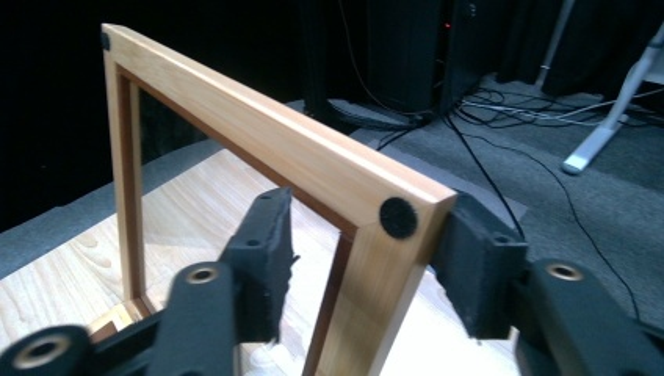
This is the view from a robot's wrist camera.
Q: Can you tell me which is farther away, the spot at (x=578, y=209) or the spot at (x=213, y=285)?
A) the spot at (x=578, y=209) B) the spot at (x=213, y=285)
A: A)
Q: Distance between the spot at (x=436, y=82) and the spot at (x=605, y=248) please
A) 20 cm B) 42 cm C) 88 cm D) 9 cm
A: C)
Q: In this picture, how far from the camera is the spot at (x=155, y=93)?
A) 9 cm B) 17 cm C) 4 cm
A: B)
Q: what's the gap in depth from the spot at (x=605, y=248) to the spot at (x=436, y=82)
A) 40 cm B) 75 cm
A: A)
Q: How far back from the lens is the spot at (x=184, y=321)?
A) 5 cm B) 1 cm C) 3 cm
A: A)
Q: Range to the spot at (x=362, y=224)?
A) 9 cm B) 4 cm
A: A)
